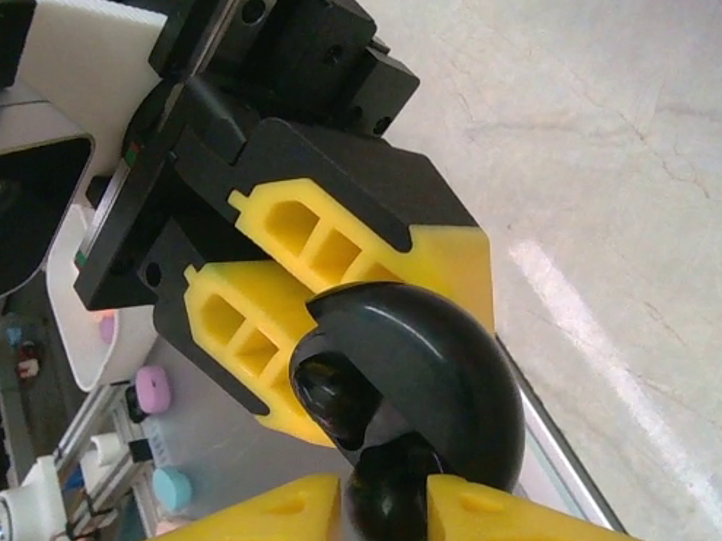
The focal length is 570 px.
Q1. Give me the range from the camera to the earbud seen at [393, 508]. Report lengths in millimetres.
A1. 92 millimetres.

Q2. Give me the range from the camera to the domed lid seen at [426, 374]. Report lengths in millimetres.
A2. 86 millimetres.

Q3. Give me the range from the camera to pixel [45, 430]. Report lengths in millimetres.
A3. 2834 millimetres.

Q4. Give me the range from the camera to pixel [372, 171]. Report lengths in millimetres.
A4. 124 millimetres.

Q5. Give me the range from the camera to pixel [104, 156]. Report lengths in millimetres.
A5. 140 millimetres.

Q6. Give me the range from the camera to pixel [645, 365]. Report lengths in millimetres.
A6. 323 millimetres.

